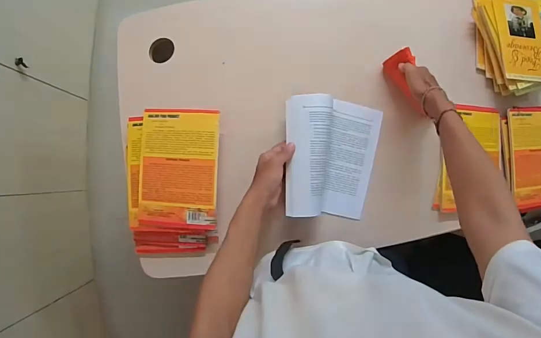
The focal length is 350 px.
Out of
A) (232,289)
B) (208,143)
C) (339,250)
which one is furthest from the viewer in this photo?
(208,143)

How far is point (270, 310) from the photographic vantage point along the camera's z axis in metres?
0.390

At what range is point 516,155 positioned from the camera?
0.669m

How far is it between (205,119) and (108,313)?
1.320 meters

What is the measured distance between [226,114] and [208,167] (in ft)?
0.436

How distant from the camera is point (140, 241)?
69.6 centimetres

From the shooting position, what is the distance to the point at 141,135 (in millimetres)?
685

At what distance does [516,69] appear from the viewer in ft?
2.067

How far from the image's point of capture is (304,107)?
0.671 m

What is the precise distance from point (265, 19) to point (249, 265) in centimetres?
50.2

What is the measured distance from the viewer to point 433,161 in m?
0.696

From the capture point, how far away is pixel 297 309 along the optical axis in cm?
37.2

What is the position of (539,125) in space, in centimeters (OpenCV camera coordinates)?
(66.0, -9.7, 67.7)

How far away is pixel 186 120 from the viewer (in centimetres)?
68.0

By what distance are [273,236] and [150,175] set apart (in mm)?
281

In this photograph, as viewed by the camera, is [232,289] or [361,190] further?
[361,190]

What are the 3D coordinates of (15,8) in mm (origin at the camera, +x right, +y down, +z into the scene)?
(-1198, -720, 1196)

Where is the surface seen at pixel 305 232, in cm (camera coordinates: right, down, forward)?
(7.2, 13.5, 73.5)

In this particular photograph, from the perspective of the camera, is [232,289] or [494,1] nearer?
[232,289]

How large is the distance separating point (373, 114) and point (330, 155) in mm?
131

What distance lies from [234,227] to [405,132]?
40.5 cm

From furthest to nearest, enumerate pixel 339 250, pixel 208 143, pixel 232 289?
pixel 208 143 > pixel 339 250 > pixel 232 289
